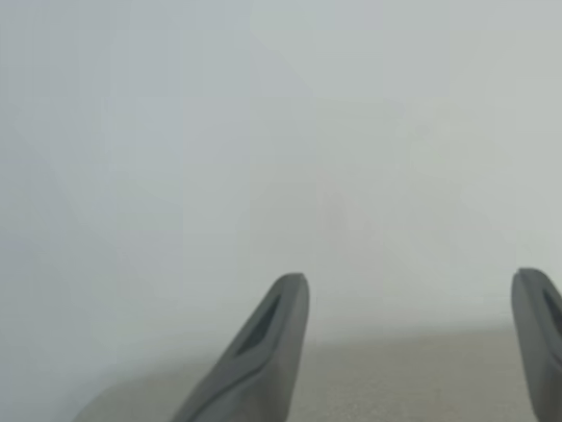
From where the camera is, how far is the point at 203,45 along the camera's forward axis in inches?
16.63

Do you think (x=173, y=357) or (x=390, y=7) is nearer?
(x=390, y=7)

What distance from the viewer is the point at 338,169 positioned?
0.494 m

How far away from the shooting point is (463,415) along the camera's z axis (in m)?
0.425

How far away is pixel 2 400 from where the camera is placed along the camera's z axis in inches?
22.56

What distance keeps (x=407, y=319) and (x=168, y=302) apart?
10.98 inches

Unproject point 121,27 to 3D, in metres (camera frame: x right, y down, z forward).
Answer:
(-0.110, -0.129, 0.409)

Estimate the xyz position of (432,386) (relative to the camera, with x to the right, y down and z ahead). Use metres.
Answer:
(0.141, 0.164, 0.452)

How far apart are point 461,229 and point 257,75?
10.89 inches

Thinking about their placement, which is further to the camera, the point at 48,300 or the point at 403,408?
the point at 48,300

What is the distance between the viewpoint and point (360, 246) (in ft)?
1.792

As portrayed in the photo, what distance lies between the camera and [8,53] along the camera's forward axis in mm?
411

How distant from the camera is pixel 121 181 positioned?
47.3 centimetres

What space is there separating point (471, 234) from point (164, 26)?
0.367 metres

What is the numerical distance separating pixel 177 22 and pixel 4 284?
0.286m

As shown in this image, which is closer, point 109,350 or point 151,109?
point 151,109

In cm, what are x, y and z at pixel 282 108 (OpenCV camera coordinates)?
(0.4, -8.5, 45.6)

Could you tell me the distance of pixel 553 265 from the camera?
1.953ft

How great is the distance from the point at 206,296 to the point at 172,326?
5.2 centimetres

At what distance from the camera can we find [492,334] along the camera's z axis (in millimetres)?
528

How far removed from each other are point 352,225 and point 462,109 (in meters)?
0.157
